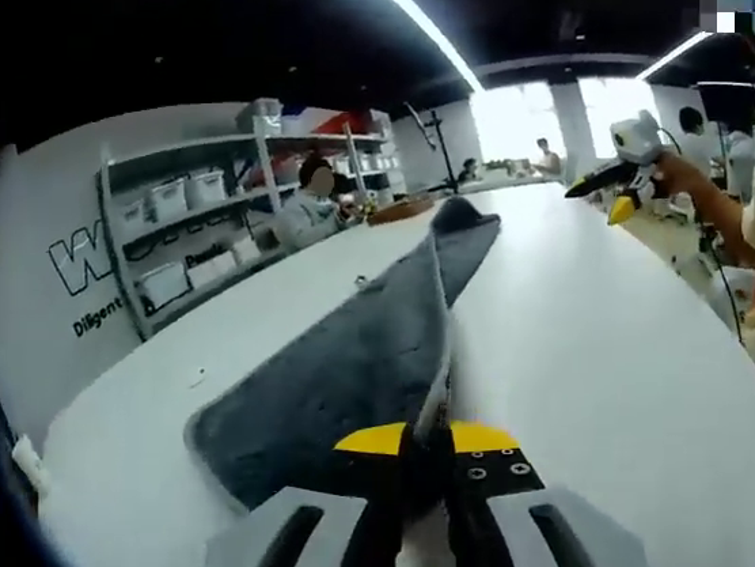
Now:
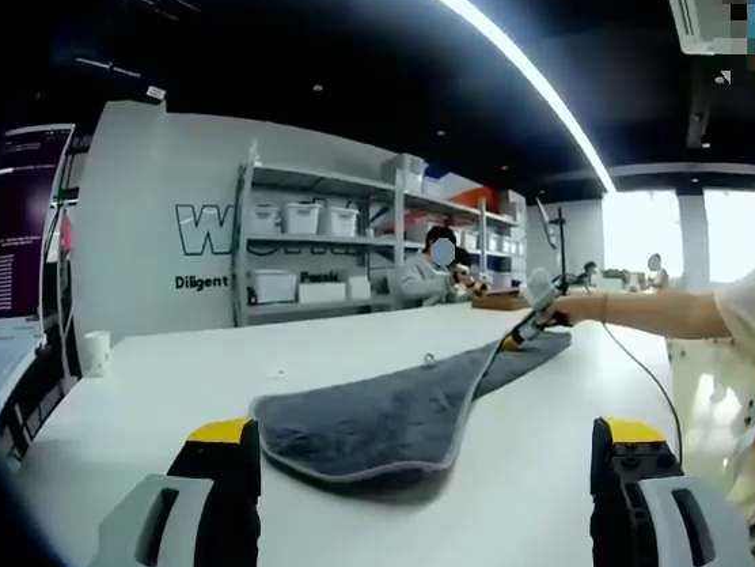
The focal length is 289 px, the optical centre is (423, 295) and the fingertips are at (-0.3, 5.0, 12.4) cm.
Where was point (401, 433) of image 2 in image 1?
[396, 370]
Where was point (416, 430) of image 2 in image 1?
[412, 357]
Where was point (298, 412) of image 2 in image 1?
[246, 419]
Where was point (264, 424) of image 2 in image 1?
[214, 455]
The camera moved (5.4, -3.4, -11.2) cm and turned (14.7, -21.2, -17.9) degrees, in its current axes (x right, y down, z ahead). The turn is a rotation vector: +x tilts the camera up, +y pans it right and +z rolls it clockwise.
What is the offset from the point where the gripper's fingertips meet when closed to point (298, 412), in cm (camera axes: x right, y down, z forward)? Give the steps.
In image 1: (246, 419)
Lens distortion: too large to triangulate
Depth by eye ≈ 31.6 cm
Right of the camera ≈ -15.8 cm
Down from the camera ≈ 14.7 cm
Offset = (right, down, depth) - fingertips = (-15.8, 14.7, 31.6) - (-0.3, 5.0, 12.4) = (-15.5, 9.7, 19.2) cm
Between the fingers? no
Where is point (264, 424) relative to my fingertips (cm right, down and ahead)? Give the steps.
In image 1: (214, 455)
Lens distortion: too large to triangulate
Depth by eye ≈ 27.3 cm
Right of the camera ≈ -18.5 cm
Down from the camera ≈ 15.0 cm
Offset = (right, down, depth) - fingertips = (-18.5, 15.0, 27.3) - (-0.3, 5.0, 12.4) = (-18.2, 10.0, 14.9) cm
Between the fingers? no
